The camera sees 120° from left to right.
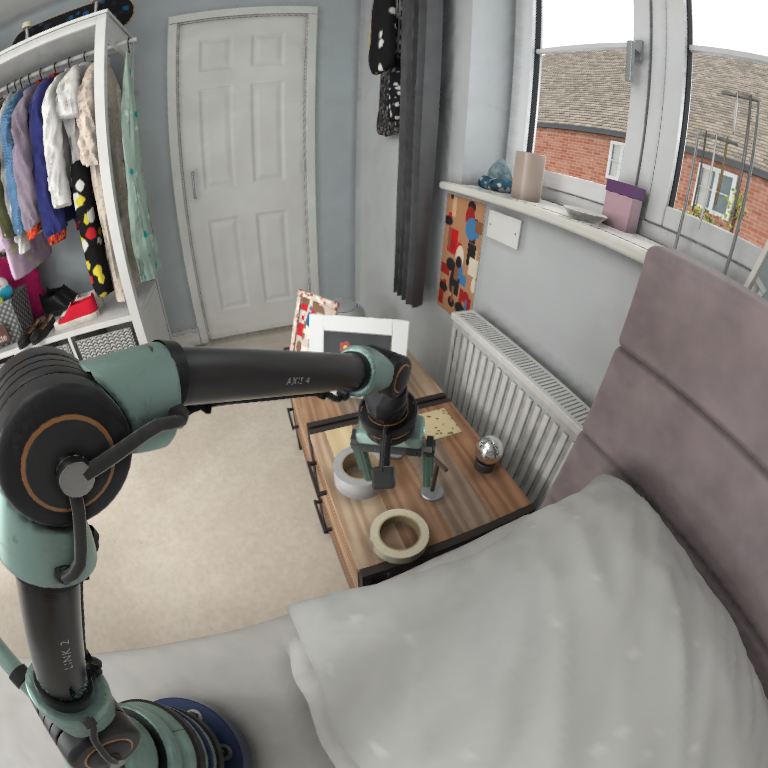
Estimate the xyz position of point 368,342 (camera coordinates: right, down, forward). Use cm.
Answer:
(-4.1, -10.9, 96.4)

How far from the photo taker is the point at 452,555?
23.75 inches

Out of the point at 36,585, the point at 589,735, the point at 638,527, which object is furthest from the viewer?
the point at 638,527

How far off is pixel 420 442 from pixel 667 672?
0.370 m

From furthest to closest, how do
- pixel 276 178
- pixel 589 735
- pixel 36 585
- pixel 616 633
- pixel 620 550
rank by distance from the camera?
1. pixel 276 178
2. pixel 620 550
3. pixel 616 633
4. pixel 589 735
5. pixel 36 585

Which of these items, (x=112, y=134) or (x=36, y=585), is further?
(x=112, y=134)

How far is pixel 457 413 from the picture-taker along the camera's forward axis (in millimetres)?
980

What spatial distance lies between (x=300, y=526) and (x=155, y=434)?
119.9 centimetres

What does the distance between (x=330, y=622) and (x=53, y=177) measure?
5.721ft

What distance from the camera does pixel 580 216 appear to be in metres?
0.672

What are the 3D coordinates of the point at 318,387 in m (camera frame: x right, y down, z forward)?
(-0.047, 0.003, 0.263)

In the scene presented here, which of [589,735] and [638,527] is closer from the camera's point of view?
[589,735]

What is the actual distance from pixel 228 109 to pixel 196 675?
2265 mm

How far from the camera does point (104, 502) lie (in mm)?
119

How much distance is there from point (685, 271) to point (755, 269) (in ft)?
0.928

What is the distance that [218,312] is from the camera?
2.128 meters

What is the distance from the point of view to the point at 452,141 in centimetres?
102.8

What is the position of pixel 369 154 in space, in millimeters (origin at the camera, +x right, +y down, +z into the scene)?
(-77, -1217, 1690)

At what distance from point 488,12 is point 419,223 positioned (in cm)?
80.6

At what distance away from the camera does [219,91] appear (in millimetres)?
1379

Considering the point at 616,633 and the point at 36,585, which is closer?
the point at 36,585

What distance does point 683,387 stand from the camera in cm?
34.2

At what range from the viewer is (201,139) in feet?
4.931
